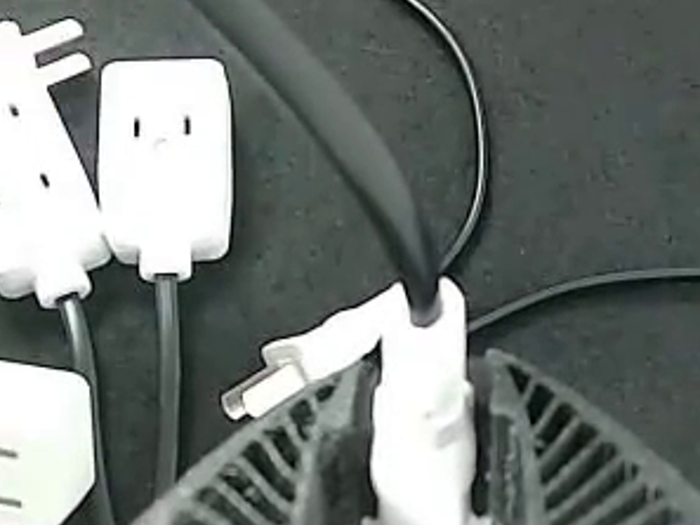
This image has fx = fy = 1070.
The direct distance between the white plug seen at <413, 509> and the point at <265, 370> works out to 12.2 centimeters.
In this image, the depth of the point at <298, 140> is roughly 28.6 centimeters.
Of the white plug seen at <413, 509> and the point at <78, 340>, the camera is farther from the point at <78, 340>.
Relative to the camera, the point at <69, 377> sits at a depth of 23.2 centimeters.
The real-world distance between the point at <78, 340> and the point at <472, 406> is approximately 14.7 centimeters.
Of the point at <682, 168> and the point at <239, 408>, the one sitting further away is the point at <682, 168>.
Looking through the camera, the point at <472, 406> is about 12.6 centimeters away.
